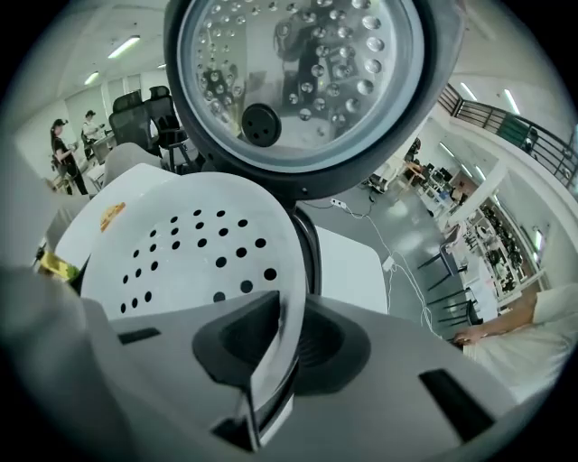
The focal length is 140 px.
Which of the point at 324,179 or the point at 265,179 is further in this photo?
the point at 265,179

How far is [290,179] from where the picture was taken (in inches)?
5.86

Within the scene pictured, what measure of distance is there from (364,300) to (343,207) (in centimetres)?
168.1

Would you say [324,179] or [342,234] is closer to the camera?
[324,179]

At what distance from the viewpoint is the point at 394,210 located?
219.5 cm

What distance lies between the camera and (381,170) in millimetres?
2786

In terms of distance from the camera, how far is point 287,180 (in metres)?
0.15

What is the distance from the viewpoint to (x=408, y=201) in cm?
273.0

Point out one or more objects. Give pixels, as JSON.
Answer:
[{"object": "steamer tray", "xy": [186, 248]}]

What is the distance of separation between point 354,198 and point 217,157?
2.24 m

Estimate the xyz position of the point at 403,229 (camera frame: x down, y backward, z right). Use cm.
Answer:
(3.6, -188.8, 194.5)

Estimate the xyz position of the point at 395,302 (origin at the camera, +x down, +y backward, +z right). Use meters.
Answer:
(0.766, -1.070, 1.096)

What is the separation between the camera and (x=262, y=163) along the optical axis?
6.08 inches

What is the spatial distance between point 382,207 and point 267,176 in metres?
2.61

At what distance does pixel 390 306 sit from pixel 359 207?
1388 millimetres

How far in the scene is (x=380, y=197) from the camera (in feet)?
7.74

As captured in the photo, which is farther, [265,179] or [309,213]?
[309,213]

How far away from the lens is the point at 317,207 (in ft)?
5.54
